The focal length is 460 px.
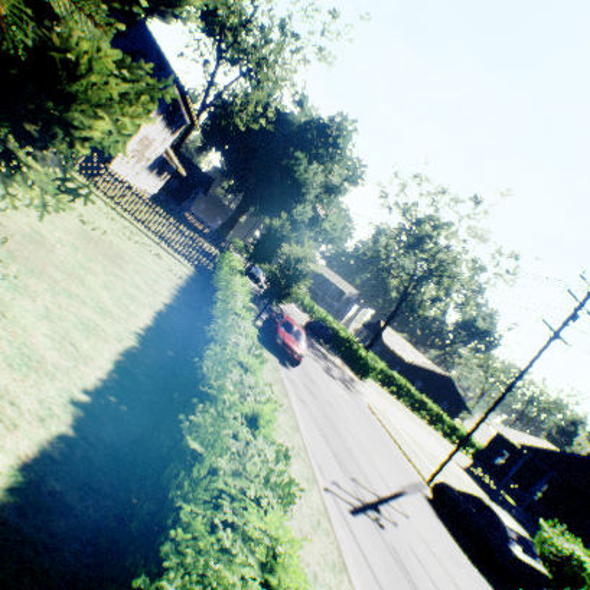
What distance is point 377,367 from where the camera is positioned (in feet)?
147

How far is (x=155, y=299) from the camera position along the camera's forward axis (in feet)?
47.9

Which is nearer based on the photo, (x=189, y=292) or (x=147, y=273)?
(x=147, y=273)

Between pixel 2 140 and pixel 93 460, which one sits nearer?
pixel 93 460

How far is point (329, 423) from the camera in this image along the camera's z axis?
58.2 ft

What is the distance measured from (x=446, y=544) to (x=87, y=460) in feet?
43.0

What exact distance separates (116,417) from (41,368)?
1318mm

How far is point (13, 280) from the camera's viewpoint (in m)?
8.29

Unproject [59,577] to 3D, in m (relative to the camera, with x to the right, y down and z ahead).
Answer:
(-2.09, 2.50, 4.06)

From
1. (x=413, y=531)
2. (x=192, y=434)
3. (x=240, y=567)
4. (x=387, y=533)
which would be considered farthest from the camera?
(x=413, y=531)

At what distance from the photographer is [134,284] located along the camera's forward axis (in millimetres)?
14303

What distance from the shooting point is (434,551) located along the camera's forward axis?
13.4 m

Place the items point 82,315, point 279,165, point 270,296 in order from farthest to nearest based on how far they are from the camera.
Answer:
point 279,165
point 270,296
point 82,315

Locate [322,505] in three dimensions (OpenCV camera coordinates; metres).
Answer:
(0.54, 4.35, 9.81)

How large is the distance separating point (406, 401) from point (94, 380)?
5493 cm

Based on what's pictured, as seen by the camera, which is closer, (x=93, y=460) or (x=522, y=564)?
(x=93, y=460)

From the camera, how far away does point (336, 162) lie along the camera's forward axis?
7666 centimetres

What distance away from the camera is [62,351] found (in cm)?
744

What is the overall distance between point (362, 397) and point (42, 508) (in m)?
29.5

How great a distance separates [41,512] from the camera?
176 inches

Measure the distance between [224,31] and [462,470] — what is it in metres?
45.8

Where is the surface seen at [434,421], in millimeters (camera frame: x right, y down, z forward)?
(17199, 15663, 59286)

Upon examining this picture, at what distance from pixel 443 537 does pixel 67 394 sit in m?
13.6
